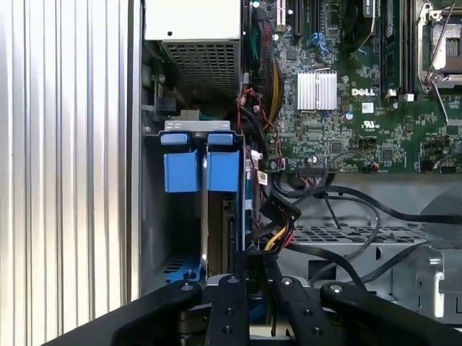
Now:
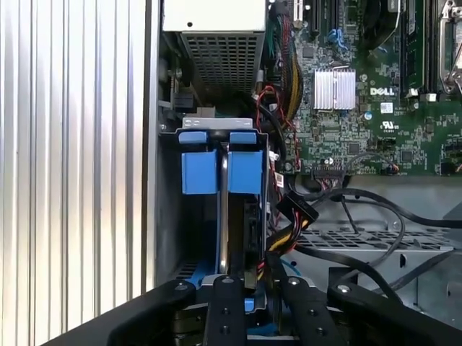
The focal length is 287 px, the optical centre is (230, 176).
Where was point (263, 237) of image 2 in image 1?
[242, 232]
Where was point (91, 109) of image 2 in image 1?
[83, 111]
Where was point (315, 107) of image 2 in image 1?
[299, 107]
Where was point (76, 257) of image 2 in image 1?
[70, 254]
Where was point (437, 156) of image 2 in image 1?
[416, 153]
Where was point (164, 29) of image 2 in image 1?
[145, 38]
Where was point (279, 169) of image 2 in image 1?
[264, 168]
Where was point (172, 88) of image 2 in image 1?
[155, 92]
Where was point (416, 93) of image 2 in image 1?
[394, 93]
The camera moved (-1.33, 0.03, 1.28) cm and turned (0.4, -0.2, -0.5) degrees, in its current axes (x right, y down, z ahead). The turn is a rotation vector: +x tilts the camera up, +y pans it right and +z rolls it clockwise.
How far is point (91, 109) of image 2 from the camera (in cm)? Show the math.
Match in image 1: (83, 111)
Lens distortion: small
Without the rotation = (83, 111) rotated by (-0.4, 0.2, 0.5) degrees = (85, 112)
Parallax in x = 85 - 91 = -6 px, too small to triangulate
Depth by eye: about 33.6 cm
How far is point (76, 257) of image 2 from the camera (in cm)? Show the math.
Match in image 1: (70, 254)
Lens distortion: small
Without the rotation = (70, 254) rotated by (-0.4, 0.2, 0.5) degrees = (70, 255)
Parallax in x = 70 - 76 = -6 px, too small to triangulate
Depth by eye: about 33.4 cm
